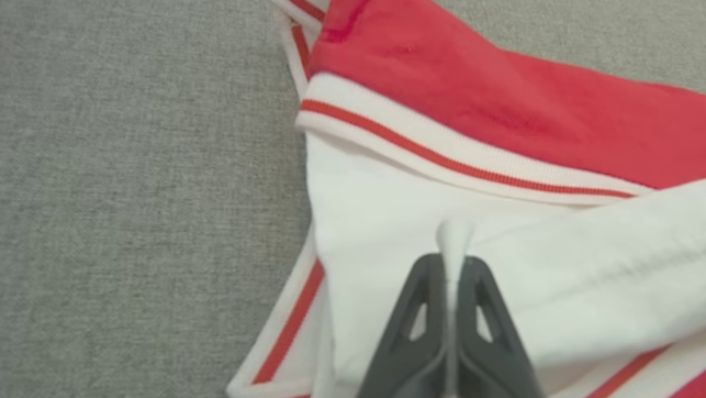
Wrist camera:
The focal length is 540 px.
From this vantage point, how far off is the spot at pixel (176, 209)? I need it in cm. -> Looks like 16.1 centimetres.
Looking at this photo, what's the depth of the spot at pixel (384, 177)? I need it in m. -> Maybe 0.159 metres.
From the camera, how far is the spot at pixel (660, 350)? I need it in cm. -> Depth: 13.8 centimetres.
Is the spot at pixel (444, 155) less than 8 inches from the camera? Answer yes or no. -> yes
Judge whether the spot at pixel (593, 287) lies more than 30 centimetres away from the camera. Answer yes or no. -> no
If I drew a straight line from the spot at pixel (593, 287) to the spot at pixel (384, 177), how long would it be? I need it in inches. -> Roughly 2.6 inches in a straight line.
